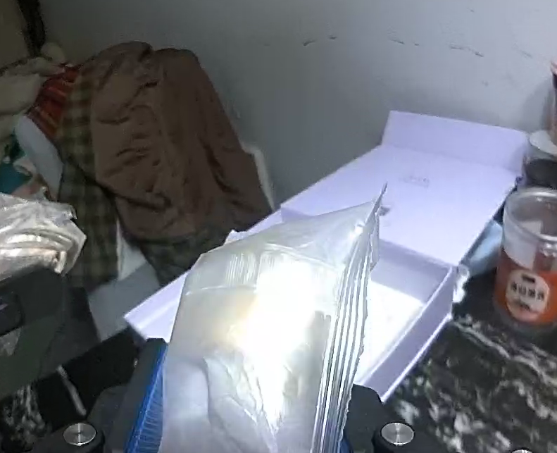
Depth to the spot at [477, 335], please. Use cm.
Around 36.8 centimeters.

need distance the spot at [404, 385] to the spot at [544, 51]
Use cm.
The distance is about 41.4 centimeters.

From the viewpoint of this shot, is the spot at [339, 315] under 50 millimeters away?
No

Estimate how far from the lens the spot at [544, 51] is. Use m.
Maybe 0.422 meters.

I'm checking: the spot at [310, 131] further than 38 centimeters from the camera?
Yes

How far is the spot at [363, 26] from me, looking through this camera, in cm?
I'd estimate 62.9 centimeters.

